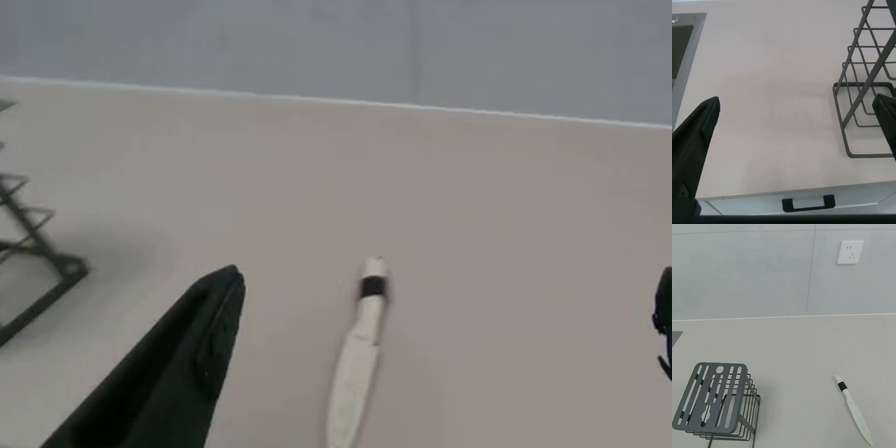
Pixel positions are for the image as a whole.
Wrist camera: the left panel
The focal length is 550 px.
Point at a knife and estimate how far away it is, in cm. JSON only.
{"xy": [357, 373], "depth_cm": 40.7}
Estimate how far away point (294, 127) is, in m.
0.675
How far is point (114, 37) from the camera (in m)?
0.743
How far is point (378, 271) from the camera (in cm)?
47.8
